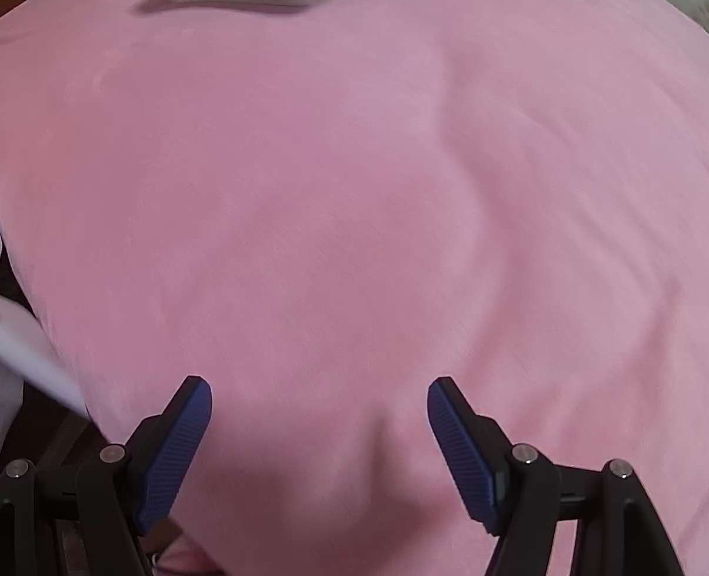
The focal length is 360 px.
[request] depth from camera for pixel (x=147, y=339)
Report lengths in cm.
[reply] 20.3 cm.
[request] Give me the difference in range between pixel (x=416, y=197) and pixel (x=222, y=399), the first being farther. Report lengths in cm.
[reply] 5.1 cm.
[request] Work out how far pixel (x=222, y=399) is from pixel (x=567, y=147). Report lengths in cm.
[reply] 33.7 cm.
[request] Say the depth of pixel (x=357, y=519). Report lengths in cm.
[reply] 16.8 cm.
